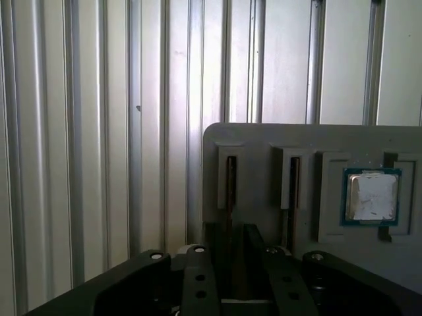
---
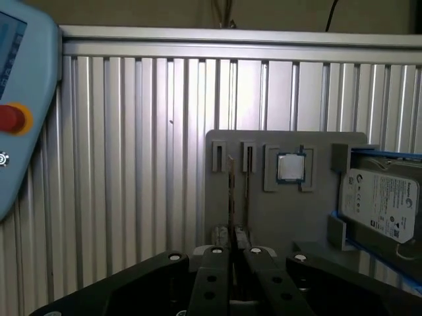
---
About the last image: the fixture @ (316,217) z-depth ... 33.5 centimeters
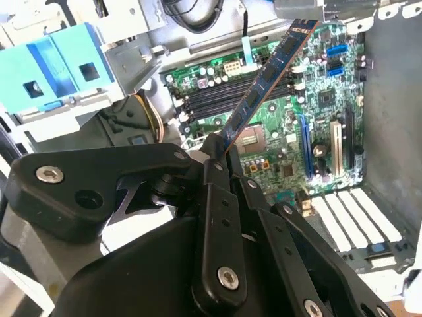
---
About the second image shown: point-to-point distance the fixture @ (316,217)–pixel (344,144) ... 10.1 centimeters
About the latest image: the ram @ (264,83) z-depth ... 14.3 centimeters
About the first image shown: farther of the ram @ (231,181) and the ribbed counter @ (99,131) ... the ribbed counter
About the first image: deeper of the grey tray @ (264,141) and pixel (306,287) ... the grey tray @ (264,141)
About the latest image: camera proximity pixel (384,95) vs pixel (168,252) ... pixel (168,252)
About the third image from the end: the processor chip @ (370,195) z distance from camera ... 15.9 centimeters
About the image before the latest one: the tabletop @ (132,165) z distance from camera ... 33.4 centimeters
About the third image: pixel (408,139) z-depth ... 28.1 centimeters
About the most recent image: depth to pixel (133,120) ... 36.6 centimeters
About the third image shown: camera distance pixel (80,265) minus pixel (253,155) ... -32.0 centimeters
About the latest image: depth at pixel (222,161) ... 13.6 centimeters
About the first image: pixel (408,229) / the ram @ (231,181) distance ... 12.1 centimeters
